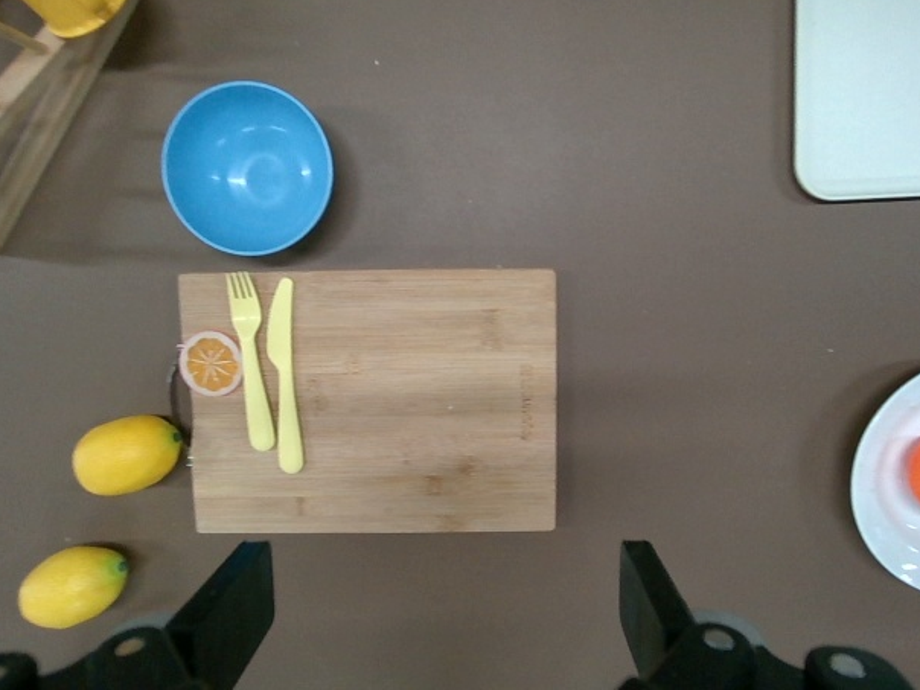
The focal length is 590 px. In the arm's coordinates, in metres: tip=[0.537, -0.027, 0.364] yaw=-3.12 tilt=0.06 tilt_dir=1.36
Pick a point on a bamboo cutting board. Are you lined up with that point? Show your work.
Bamboo cutting board: at (427, 370)
Spot straight below the gripper: (478, 343)
Offset right in the picture ≈ -0.047 m
Offset up in the picture ≈ -0.023 m
Picture right, in the arm's axes = (cos(yaw), sin(yaw)) = (cos(-3.12), sin(-3.12)) = (-1.000, -0.022)
Picture up, in the arm's axes = (-sin(yaw), cos(yaw)) = (0.022, -1.000)
Move = offset right × picture right + offset up × picture up = -0.047 × (-1.000, -0.022) + (-0.023) × (0.022, -1.000) = (0.046, 0.024) m
Target = tip + move = (0.537, -0.027) + (0.046, 0.024) = (0.583, -0.003) m
Distance to move = √(0.046² + 0.024²) = 0.052 m
Lined up (within 0.02 m)? 0.052 ≥ 0.02, so no
